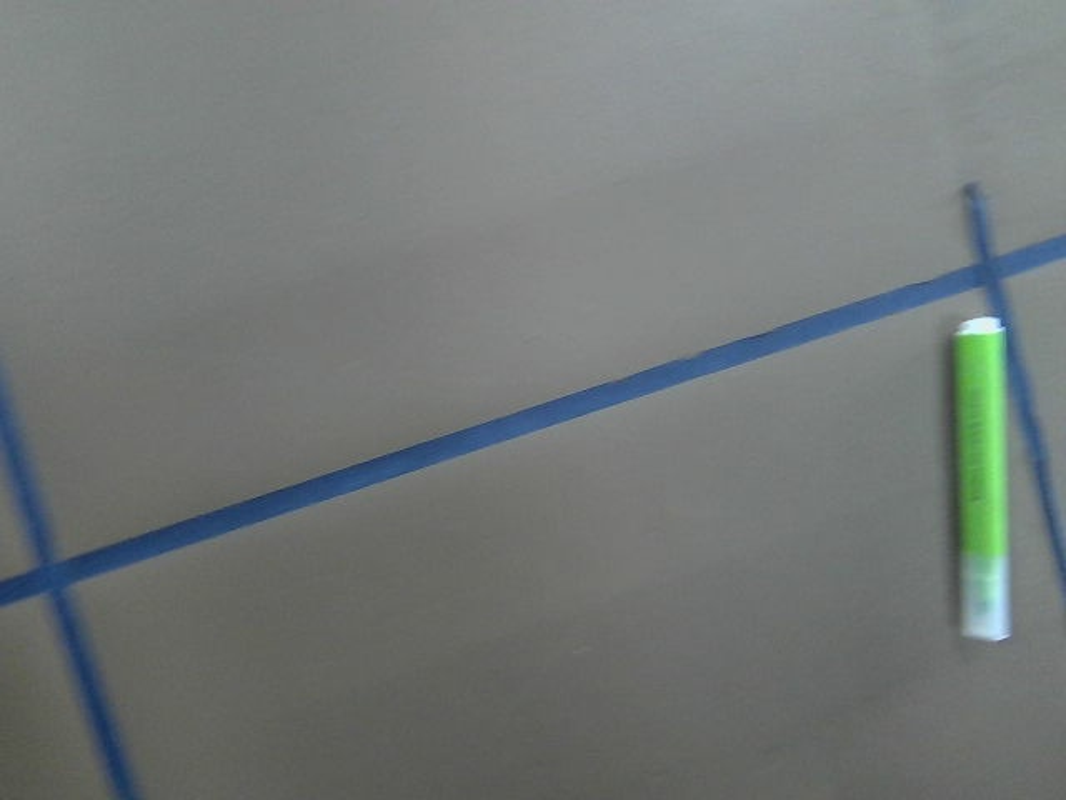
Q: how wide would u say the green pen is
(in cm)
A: Roughly 2.2 centimetres.
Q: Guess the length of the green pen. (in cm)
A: Roughly 14.0 centimetres.
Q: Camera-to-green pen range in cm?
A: Roughly 33.2 centimetres.
